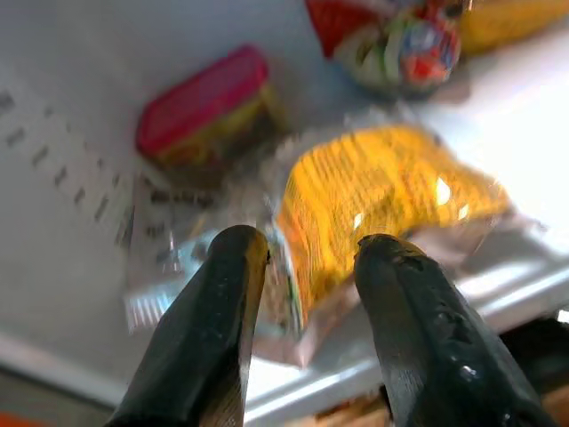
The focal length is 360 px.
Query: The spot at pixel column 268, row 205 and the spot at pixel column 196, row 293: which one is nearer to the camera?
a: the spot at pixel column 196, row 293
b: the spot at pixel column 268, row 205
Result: a
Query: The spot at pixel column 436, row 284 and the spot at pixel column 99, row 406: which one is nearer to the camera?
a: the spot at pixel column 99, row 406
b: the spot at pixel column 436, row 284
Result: b
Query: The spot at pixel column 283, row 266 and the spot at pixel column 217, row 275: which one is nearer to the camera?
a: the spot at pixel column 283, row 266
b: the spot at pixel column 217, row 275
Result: b
